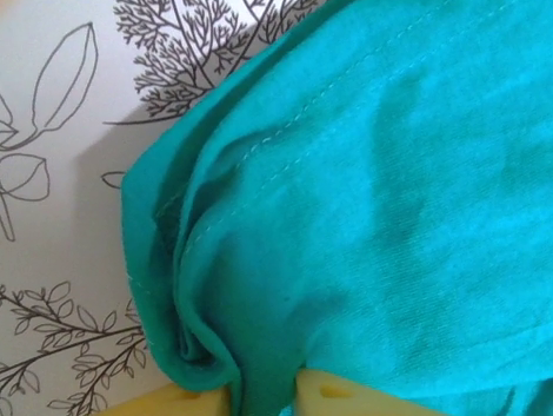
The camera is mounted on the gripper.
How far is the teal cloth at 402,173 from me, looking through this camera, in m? 0.094 meters
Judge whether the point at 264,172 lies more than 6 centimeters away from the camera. yes
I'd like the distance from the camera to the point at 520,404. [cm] 10.6 centimeters
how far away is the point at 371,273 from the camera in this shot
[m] 0.095 meters
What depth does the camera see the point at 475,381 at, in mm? 101 millimeters
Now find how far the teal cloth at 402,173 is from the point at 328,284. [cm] 2.7 centimeters
